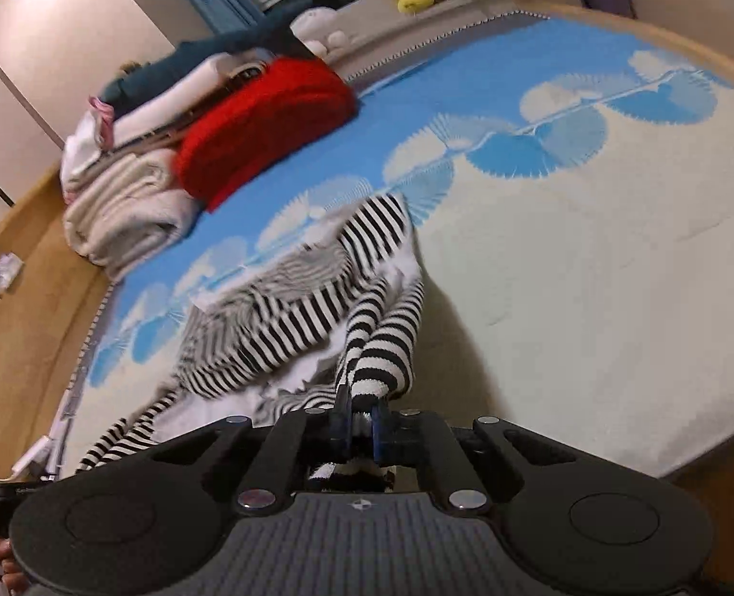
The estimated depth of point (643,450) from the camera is 8.0 inches.
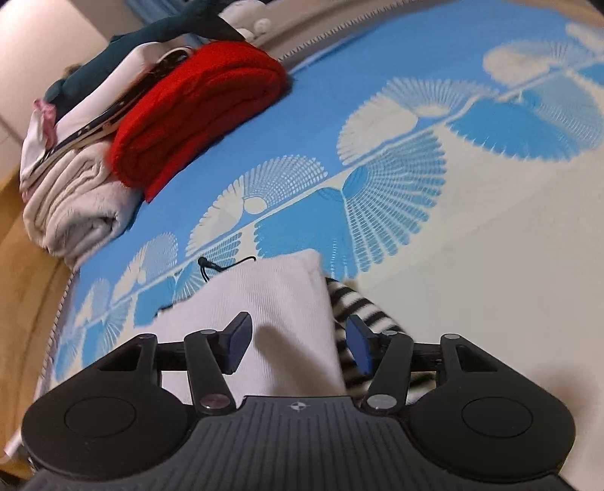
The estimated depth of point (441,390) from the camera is 2.2 inches.
